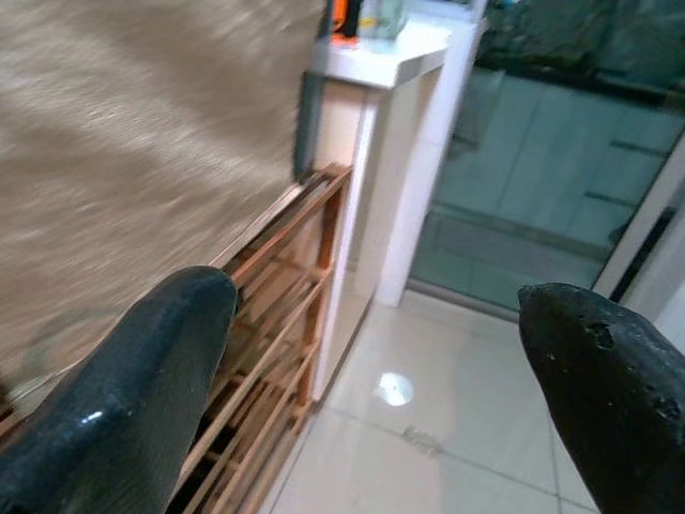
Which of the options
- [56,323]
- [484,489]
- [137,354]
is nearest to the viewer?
[137,354]

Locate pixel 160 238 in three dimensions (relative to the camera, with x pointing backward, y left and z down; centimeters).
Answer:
(-28.1, 12.1, -0.9)

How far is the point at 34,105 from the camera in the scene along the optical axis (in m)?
0.186

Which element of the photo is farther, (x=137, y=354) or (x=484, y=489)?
(x=484, y=489)

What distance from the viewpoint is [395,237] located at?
3.776 ft

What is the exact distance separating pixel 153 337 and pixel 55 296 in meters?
0.203

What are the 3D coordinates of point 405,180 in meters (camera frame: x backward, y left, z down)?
(-1.078, -0.150, -0.180)

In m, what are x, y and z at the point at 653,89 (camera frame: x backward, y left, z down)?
(-1.009, -0.721, -0.382)

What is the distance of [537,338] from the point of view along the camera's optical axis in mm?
92

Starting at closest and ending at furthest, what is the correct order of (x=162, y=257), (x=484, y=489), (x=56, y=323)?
(x=56, y=323) < (x=162, y=257) < (x=484, y=489)

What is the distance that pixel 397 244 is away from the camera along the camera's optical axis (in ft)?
3.808

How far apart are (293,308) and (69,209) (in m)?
0.495

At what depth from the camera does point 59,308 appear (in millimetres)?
231

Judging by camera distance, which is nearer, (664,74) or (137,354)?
(137,354)

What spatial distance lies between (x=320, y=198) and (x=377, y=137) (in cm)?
16.7

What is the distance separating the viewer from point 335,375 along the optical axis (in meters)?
1.022

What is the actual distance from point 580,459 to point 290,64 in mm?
383

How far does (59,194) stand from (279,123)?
230 mm

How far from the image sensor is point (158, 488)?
0.222 feet

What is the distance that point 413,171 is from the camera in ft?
3.493

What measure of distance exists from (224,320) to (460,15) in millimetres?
1042

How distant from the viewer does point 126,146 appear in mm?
235

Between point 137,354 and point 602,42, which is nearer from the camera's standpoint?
point 137,354
